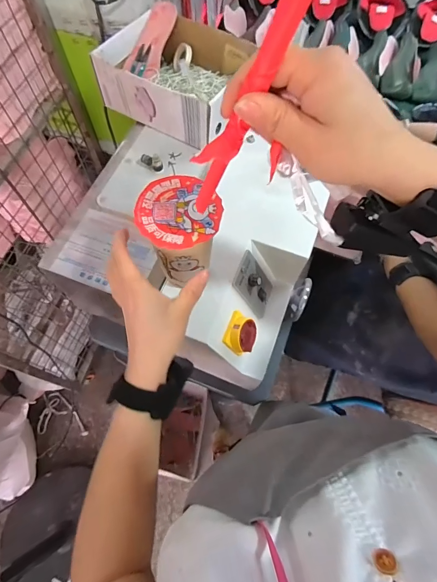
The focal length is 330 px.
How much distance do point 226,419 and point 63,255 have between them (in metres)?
1.03

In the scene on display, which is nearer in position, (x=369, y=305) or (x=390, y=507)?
(x=390, y=507)

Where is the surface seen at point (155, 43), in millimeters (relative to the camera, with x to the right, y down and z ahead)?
(-111, -440, 591)

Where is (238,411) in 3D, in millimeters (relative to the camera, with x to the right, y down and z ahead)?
(79, 480, 1323)

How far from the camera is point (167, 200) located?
13.65 inches

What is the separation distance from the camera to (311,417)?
53.6 centimetres

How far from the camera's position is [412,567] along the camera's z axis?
18.5 cm

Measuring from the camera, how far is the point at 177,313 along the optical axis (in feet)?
1.08

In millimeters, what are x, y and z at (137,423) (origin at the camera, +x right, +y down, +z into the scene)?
(-75, 123, 311)

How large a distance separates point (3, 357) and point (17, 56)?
0.64 meters

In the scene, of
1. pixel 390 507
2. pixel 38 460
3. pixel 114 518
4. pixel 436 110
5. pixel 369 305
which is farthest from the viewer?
pixel 38 460

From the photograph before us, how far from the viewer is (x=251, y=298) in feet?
1.65

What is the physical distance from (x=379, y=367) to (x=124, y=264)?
0.60 m

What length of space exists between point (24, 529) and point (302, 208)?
4.723 feet

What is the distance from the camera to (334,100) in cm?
18.0

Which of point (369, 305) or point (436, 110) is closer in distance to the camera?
point (369, 305)

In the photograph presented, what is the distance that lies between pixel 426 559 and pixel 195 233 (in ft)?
0.94

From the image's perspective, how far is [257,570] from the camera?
210mm

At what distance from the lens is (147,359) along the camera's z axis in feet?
1.02

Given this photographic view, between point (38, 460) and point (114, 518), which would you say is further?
point (38, 460)

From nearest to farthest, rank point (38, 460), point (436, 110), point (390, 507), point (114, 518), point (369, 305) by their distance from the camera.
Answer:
point (390, 507), point (114, 518), point (369, 305), point (436, 110), point (38, 460)

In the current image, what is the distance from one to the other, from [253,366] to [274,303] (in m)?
0.11

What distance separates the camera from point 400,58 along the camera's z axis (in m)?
1.10
